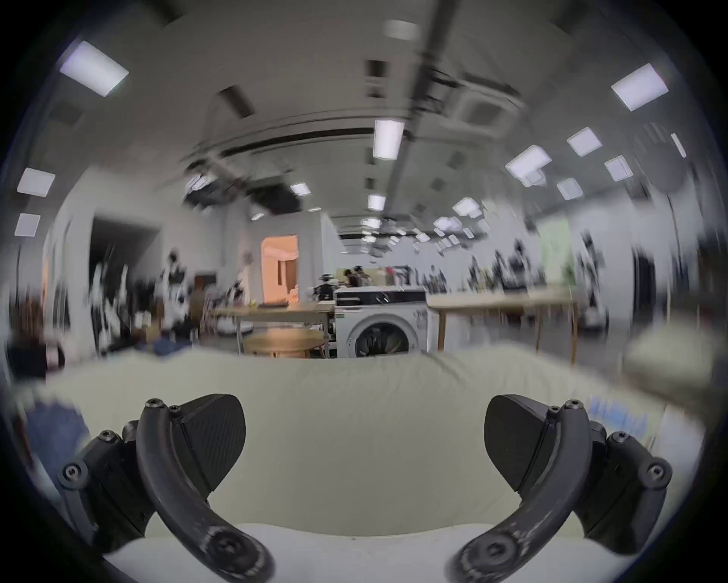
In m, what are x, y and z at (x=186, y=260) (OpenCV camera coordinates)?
(-4.302, -0.759, 4.031)

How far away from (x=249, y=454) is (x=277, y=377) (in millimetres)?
405

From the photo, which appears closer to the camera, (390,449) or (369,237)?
(390,449)

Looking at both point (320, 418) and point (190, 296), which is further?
point (190, 296)

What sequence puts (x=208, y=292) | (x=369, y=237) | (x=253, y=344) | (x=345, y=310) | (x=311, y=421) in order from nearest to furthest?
1. (x=311, y=421)
2. (x=345, y=310)
3. (x=253, y=344)
4. (x=208, y=292)
5. (x=369, y=237)

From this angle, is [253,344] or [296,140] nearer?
[253,344]

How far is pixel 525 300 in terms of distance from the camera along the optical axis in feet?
4.350

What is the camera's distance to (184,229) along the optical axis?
3.938 m

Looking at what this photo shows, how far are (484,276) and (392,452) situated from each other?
681.4cm

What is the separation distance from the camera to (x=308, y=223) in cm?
612.3

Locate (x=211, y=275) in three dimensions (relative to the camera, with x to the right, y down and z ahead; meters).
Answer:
(-3.908, -0.414, 4.626)

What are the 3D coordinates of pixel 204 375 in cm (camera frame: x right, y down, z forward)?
(-59.1, 31.1, 62.0)

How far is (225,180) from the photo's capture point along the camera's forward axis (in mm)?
4430

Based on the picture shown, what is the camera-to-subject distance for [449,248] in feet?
24.512

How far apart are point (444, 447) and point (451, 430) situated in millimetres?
62

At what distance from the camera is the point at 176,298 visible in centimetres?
271.5

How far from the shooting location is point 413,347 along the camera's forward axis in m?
1.345

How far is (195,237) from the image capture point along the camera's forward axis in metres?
4.346

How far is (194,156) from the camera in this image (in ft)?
10.869

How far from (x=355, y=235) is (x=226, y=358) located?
307.03 inches

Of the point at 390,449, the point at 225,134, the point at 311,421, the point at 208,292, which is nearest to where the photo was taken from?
the point at 390,449

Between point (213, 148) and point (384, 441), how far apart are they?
18.862ft

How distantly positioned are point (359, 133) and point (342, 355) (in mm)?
3848
